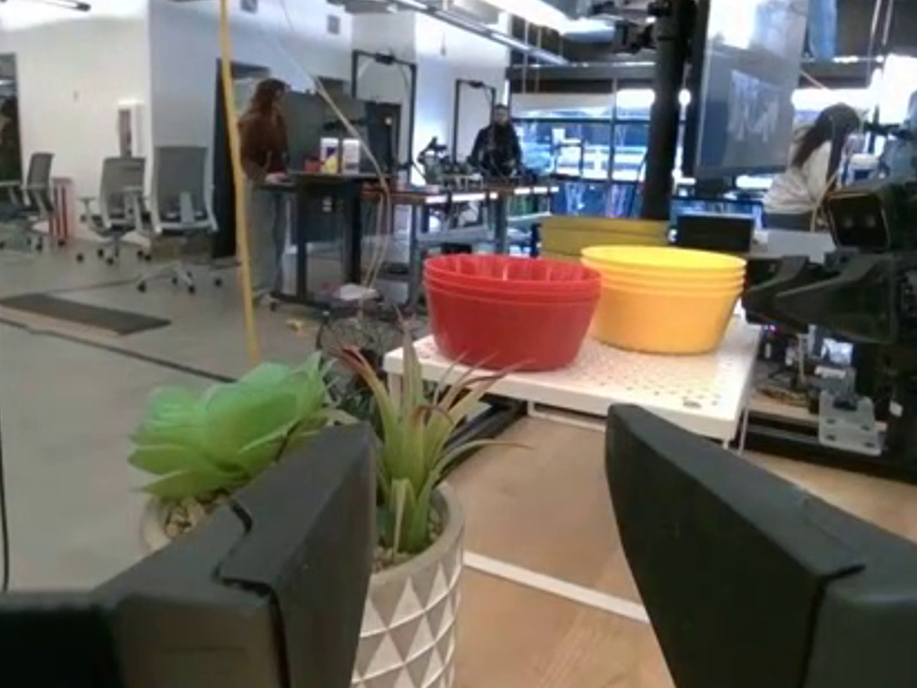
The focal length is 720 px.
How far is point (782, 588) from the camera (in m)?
0.063
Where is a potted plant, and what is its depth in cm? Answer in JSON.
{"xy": [415, 591], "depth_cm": 25.6}
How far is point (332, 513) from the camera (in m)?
0.076
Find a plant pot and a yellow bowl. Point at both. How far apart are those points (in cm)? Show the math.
Plant pot: at (403, 664), depth ≈ 25.9 cm
Yellow bowl: at (651, 321), depth ≈ 50.0 cm
Offset in the image plane ≈ 20.4 cm
Depth offset = 50.0 − 25.9 = 24.1 cm
Distance = √(offset in the image plane² + depth offset²) = √(20.4² + 24.1²) = 31.6 cm
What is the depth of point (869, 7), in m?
4.685
